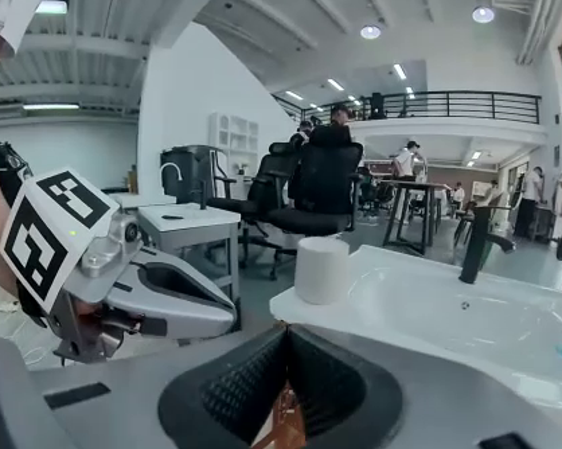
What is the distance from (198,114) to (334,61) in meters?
5.06

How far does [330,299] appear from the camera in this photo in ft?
0.95

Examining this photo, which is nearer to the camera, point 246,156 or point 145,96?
point 145,96

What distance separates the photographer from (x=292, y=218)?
1.21m

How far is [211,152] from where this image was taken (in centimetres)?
208.7

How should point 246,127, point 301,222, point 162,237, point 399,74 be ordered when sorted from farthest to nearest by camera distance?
point 399,74 → point 246,127 → point 301,222 → point 162,237

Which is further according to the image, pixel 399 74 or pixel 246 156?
pixel 399 74

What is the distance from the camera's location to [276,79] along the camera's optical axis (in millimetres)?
6477

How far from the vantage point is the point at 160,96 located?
6.499ft

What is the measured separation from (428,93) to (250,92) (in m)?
4.44

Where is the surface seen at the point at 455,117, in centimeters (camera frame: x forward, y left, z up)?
(352.4, -405.3, 253.5)

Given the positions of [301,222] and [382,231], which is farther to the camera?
[382,231]

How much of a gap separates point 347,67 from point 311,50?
1470 millimetres

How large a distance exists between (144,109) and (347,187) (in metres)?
2.28

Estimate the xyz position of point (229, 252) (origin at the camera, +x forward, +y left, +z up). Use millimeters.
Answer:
(1020, 266, -142)

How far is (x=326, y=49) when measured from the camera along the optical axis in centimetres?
522.0

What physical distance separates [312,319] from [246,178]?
3.40m

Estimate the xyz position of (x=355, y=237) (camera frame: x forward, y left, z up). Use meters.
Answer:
(2.450, -0.938, -0.161)

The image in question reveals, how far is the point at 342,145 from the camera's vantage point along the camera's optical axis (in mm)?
1426

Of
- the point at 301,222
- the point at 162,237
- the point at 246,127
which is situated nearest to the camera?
the point at 162,237

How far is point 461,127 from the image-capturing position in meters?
3.48

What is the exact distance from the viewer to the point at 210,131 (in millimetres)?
3154

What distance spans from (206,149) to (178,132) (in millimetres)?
1159
